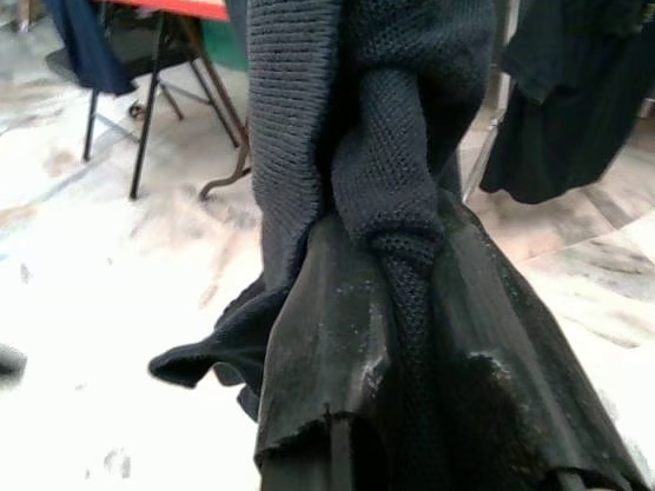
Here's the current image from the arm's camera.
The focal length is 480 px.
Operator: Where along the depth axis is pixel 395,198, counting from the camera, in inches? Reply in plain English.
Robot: The z-distance from the camera to pixel 395,198 is 2.6 inches.
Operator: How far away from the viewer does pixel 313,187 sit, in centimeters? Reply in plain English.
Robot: From where the picture was taken, pixel 313,187 is about 8.4 centimeters away.
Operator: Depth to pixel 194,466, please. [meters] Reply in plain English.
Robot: In camera coordinates, pixel 194,466 has a depth of 0.859 meters.
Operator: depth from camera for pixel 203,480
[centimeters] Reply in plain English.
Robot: The z-distance from the camera to pixel 203,480 is 83.9 centimeters.
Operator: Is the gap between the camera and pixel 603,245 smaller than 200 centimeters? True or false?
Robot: True
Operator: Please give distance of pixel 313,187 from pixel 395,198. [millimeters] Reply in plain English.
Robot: A straight line from pixel 313,187 to pixel 395,198 would be 22 millimeters long.
